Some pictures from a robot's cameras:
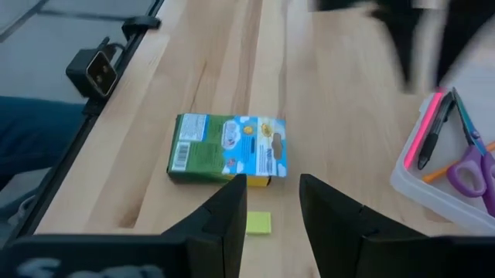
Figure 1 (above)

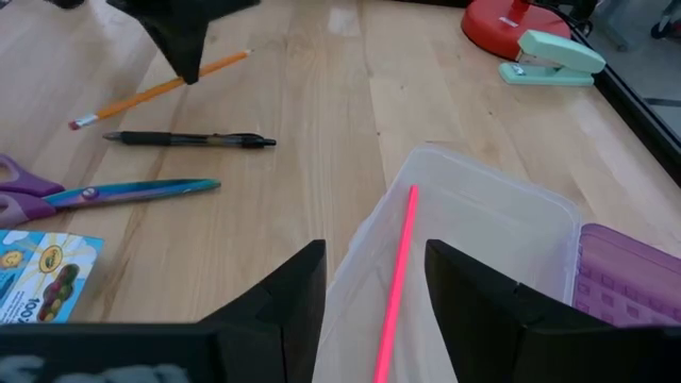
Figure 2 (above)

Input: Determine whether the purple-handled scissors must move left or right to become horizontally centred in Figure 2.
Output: Right.
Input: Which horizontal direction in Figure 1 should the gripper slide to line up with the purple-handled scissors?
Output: Right.
